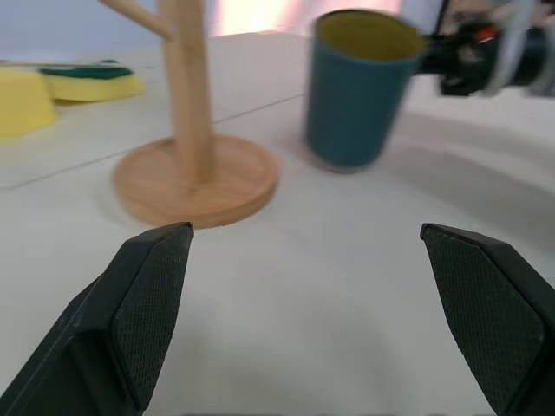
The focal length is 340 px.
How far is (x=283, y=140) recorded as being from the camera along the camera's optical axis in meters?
0.353

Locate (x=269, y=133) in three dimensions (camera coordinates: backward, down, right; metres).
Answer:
(-0.366, -0.081, -0.009)

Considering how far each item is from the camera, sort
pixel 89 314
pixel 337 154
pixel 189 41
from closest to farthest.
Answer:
pixel 89 314 → pixel 189 41 → pixel 337 154

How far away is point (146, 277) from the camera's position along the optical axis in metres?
0.070

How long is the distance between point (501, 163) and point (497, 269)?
1.068 feet

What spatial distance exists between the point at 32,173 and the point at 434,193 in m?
0.338

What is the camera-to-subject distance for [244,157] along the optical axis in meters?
0.303

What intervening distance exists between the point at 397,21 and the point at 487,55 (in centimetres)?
7.5

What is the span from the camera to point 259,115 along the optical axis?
40.1 centimetres

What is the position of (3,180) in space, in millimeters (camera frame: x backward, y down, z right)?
(-274, -23, -223)

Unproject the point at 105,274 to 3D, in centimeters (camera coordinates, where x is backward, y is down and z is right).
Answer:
(-6.7, 1.3, -3.4)

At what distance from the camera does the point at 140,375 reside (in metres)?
0.067

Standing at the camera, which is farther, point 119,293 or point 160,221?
point 160,221

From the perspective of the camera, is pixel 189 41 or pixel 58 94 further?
pixel 58 94

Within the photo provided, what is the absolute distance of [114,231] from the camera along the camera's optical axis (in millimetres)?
230

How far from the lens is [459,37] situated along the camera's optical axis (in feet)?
0.886

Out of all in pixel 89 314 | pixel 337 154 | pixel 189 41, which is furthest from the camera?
pixel 337 154

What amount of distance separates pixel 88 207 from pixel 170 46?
131mm

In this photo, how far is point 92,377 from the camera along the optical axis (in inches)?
2.29

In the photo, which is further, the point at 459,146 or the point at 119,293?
the point at 459,146

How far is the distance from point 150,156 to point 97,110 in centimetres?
16.3

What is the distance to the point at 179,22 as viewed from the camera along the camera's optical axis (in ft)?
0.658

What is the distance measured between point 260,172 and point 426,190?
0.141 m
